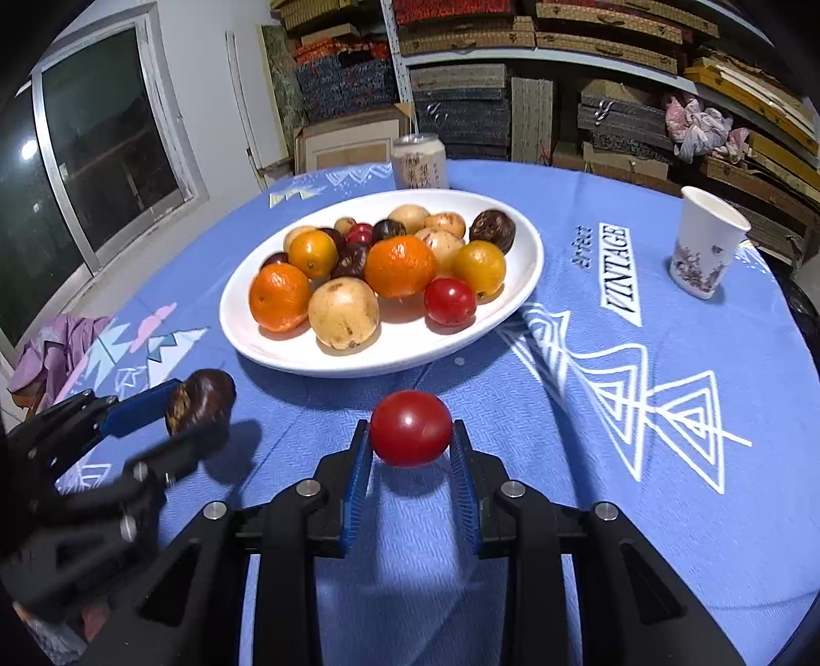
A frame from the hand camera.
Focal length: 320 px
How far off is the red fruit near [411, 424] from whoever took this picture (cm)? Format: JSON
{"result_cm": 11.0}
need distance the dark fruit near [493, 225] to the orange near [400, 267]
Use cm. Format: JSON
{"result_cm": 9.9}
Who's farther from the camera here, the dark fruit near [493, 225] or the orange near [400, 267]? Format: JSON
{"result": "dark fruit"}
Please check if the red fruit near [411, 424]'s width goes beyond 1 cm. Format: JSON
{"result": true}
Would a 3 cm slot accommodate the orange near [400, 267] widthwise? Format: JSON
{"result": false}
